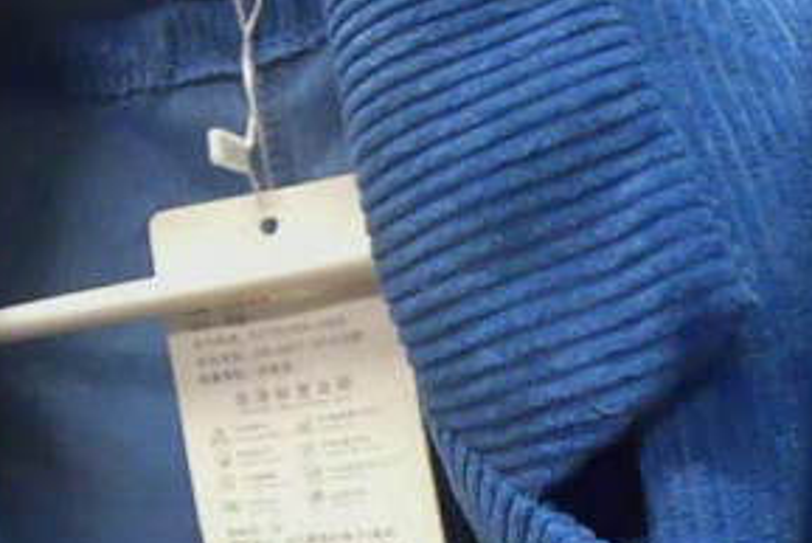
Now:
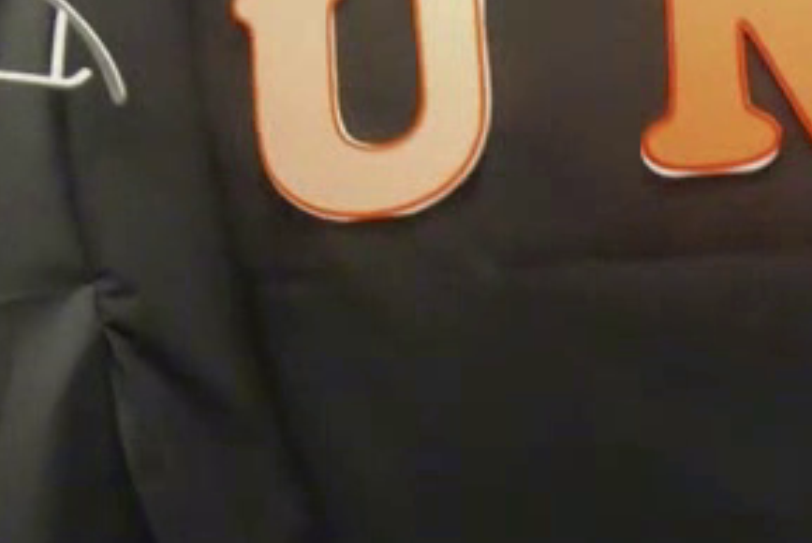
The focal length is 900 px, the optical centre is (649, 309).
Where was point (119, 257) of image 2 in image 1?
hidden
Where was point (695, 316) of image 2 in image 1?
out of view
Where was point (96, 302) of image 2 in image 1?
hidden
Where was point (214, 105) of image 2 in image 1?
hidden
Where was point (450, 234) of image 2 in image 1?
hidden
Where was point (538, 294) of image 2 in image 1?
out of view
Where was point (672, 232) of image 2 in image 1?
out of view
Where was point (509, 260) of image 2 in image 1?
out of view
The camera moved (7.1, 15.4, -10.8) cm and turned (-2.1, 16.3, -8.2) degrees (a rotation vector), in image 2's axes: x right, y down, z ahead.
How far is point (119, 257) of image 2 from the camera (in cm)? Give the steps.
In image 1: hidden, so can't triangulate
Estimated depth ≈ 89.6 cm
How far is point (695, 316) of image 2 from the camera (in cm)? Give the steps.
In image 1: out of view, so can't triangulate
Estimated depth ≈ 80.4 cm
